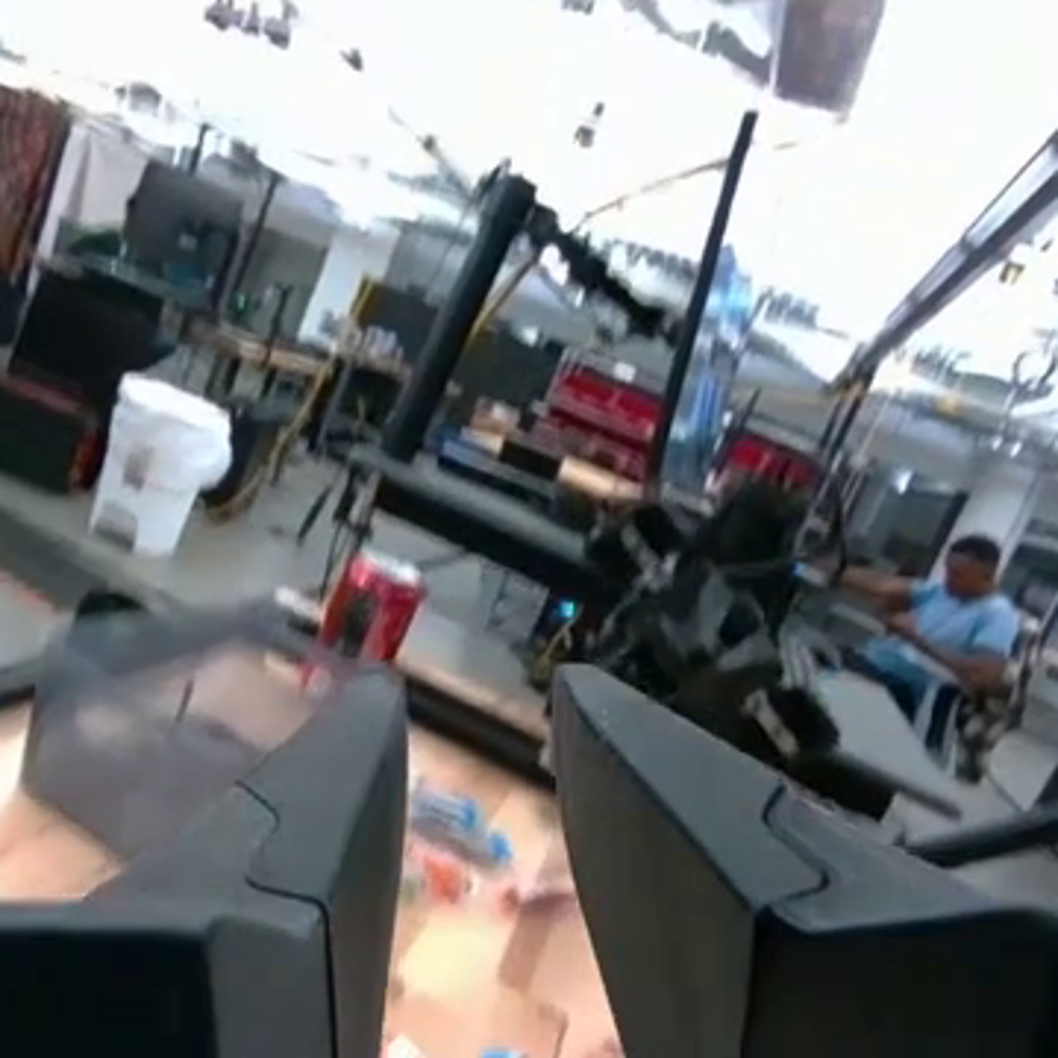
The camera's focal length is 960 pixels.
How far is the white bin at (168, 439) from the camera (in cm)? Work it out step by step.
Real size ~ 45.3 cm
Edge pixels: (108, 456), (213, 484)
Size in pixels = sqrt((213 - 108)**2 + (484 - 456)**2) = 109 px
Depth = focal length * real size / size in pixels = 960 * 45.3 / 109 = 399.0 cm
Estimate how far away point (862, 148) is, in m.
4.172
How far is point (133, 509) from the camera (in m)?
3.939
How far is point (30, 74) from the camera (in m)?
5.566
